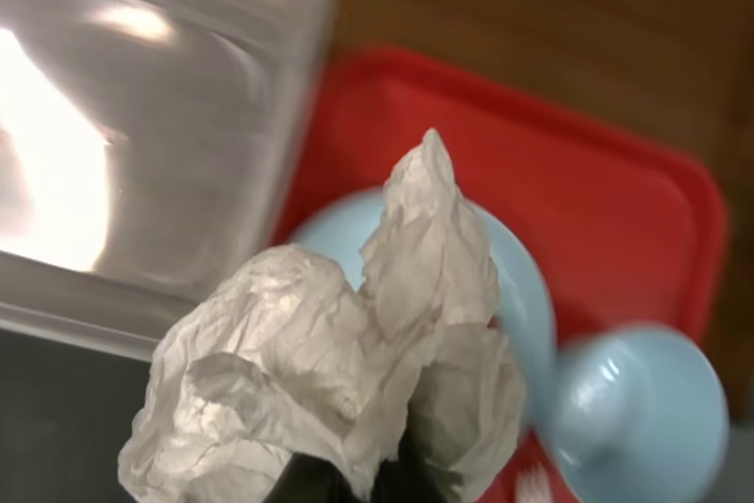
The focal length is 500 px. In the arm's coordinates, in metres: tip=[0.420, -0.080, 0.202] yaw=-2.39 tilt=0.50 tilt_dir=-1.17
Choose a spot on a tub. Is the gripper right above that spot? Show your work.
Tub: pixel (57, 124)
Going straight down, the gripper lands at: (297, 307)
Offset right in the picture ≈ -0.136 m
Offset up in the picture ≈ 0.105 m
Picture right, in the arm's axes = (cos(yaw), sin(yaw)) = (cos(-2.39), sin(-2.39)) = (-0.731, -0.683)
Picture up, in the arm's axes = (-sin(yaw), cos(yaw)) = (0.683, -0.731)
Move = offset right · picture right + offset up · picture up = -0.136 · (-0.731, -0.683) + 0.105 · (0.683, -0.731) = (0.171, 0.016) m
Target = tip + move = (0.420, -0.080) + (0.171, 0.016) = (0.591, -0.064) m
Length of the move = √(0.171² + 0.016²) = 0.172 m
Lined up (within 0.02 m)? 0.172 ≥ 0.02, so no
